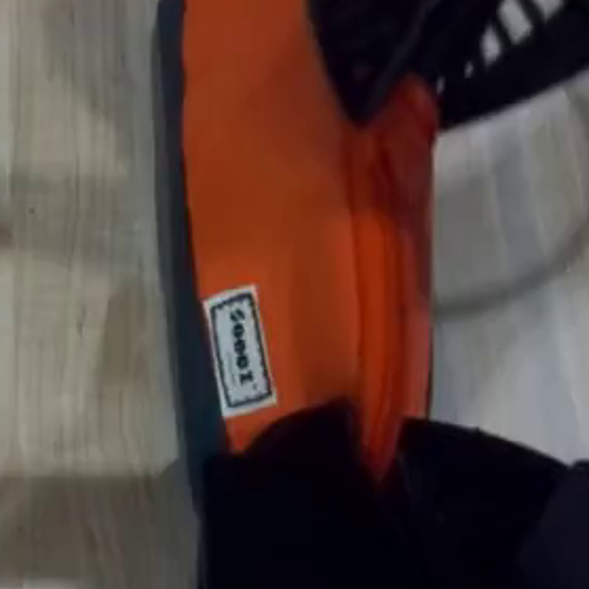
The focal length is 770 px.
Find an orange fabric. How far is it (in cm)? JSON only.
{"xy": [307, 186], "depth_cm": 19.6}
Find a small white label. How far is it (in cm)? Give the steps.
Position in the image: (231, 309)
Edges: (228, 292), (250, 412)
Apparent size = √((250 − 228)² + (412 − 292)²) = 122 px
Real size ≈ 3.6 cm
Depth = focal length × real size / apparent size = 770 × 3.6 / 122 = 22.7 cm
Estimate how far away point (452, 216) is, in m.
0.305
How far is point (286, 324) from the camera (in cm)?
20.0
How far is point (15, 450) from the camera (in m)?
0.256
